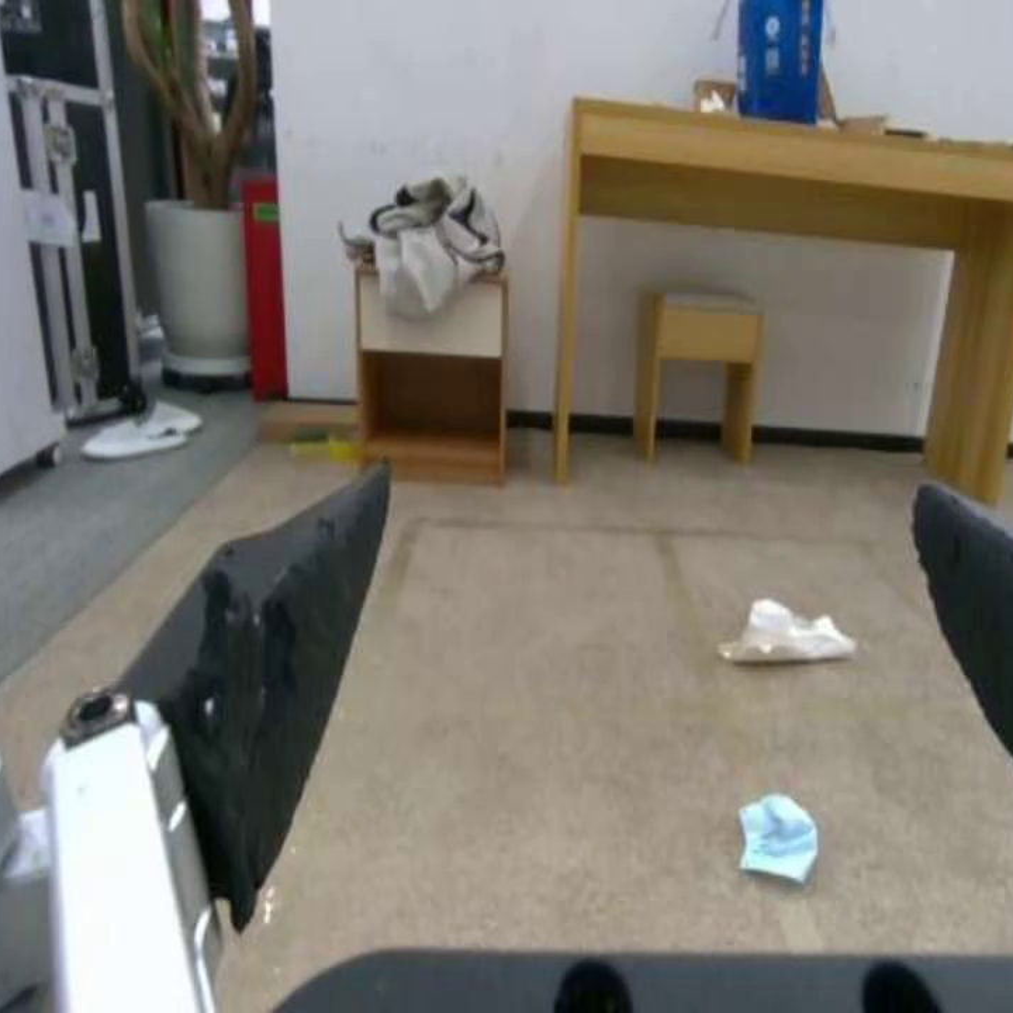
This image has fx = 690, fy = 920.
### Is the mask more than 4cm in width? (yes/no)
yes

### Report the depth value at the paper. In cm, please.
around 126.8cm

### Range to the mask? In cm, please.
around 90.6cm

